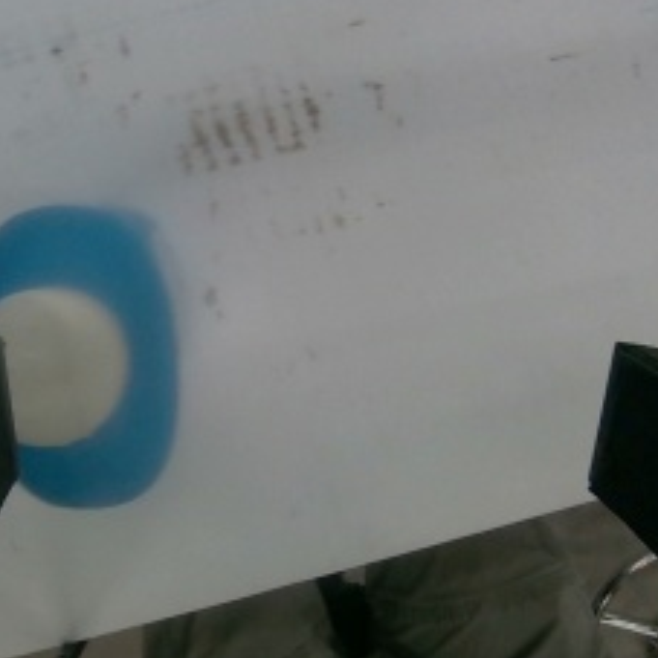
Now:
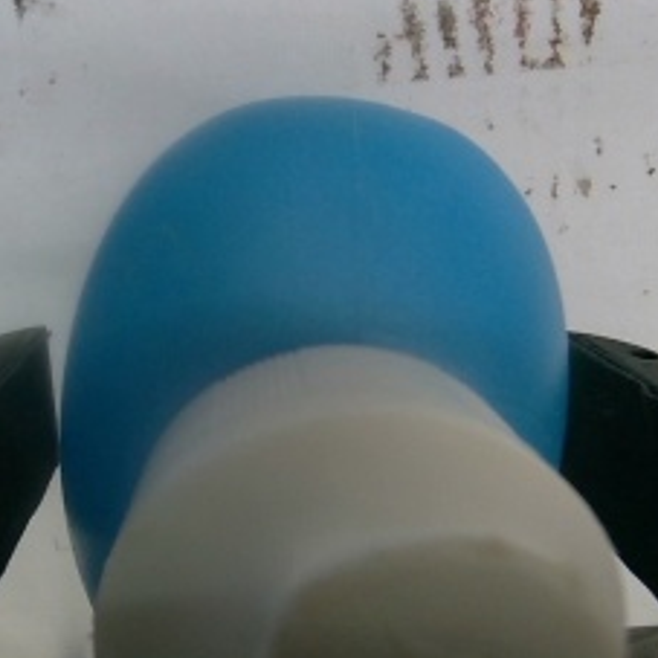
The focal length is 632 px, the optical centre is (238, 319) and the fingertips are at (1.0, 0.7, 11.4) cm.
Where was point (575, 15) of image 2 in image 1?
[304, 116]
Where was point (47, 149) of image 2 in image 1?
out of view
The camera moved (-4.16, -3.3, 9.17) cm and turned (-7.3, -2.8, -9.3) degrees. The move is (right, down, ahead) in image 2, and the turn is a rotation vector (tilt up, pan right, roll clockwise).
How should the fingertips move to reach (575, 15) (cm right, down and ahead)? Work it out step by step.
In image 1: (304, 116)
Lens distortion: small
Corrected for the turn = (304, 116) rotated by (7.3, 2.8, 9.3) degrees = (380, 38)
Shift in x = 380 − 575 = -195 px
Pixels from centre = 380 − 238 = 142 px
Depth = (focal length × move right − pixels from centre × move ahead) ÷ shift = (632 × (-4.16) − 142 × 9.17) ÷ (-195) = (-2629.12 − 1302.14) ÷ (-195) = -3931.26 ÷ (-195) = 20.2 cm
Right of the camera ≈ 10.9 cm
Down from the camera ≈ -9.8 cm
Offset = (right, down, depth) − fingertips = (10.9, -9.8, 20.2) − (1.0, 0.7, 11.4) = (9.9, -10.5, 8.8) cm
Between the fingers? no
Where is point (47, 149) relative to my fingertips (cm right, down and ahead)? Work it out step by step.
In image 1: out of view, so can't triangulate
Depth by eye ≈ 21.0 cm
Right of the camera = (x − centre x) × depth ÷ focal length = (47 − 238) × 21.0 ÷ 632 = -6.3 cm
Down from the camera = (y − centre y) × depth ÷ focal length = (149 − 319) × 21.0 ÷ 632 = -5.6 cm
Offset = (right, down, depth) − fingertips = (-6.3, -5.6, 21.0) − (1.0, 0.7, 11.4) = (-7.3, -6.3, 9.6) cm
Between the fingers? no
